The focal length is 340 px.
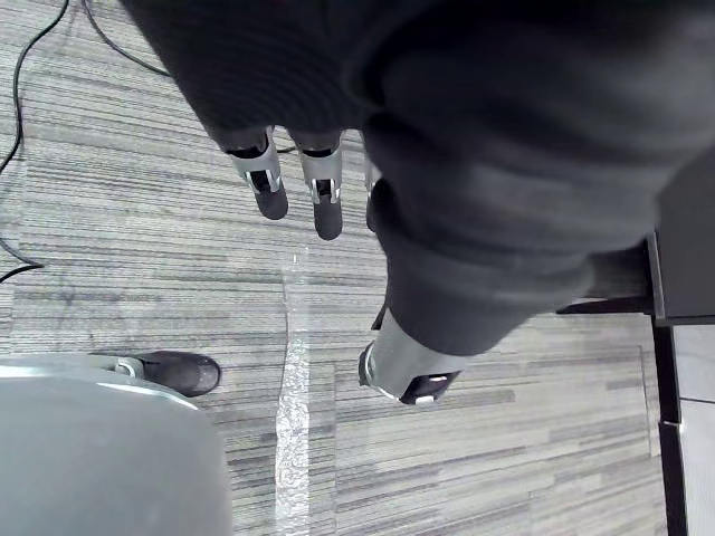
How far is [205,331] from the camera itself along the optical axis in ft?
1.81

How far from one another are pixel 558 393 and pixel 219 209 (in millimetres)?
880

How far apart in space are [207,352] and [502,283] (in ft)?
1.88

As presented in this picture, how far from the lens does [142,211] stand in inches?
21.17

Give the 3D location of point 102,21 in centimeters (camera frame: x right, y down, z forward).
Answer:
(-42.8, -42.0, 53.8)

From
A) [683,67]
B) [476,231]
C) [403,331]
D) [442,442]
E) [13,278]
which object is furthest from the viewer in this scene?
[442,442]

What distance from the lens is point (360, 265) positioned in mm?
670

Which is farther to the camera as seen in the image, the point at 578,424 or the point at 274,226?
the point at 578,424

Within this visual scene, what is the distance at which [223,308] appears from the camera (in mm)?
567

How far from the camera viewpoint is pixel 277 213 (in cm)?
18.2

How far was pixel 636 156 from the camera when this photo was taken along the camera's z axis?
1.95 inches

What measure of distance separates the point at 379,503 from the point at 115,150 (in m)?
0.77

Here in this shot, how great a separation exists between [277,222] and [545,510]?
90.0 cm

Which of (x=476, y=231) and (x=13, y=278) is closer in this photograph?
(x=476, y=231)

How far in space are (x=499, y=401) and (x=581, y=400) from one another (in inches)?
11.21

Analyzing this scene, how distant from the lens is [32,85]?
497 millimetres

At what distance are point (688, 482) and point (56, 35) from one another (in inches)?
71.74

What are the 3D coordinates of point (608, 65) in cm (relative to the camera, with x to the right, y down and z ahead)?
(2.9, -2.6, 4.1)

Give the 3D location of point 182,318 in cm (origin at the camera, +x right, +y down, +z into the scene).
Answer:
(-29.6, 6.1, 54.4)

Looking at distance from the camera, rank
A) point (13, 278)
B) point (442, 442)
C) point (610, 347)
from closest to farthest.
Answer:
point (13, 278)
point (442, 442)
point (610, 347)

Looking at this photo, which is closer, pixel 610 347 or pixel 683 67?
pixel 683 67

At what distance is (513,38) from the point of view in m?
0.04

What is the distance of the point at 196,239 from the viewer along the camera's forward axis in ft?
1.84
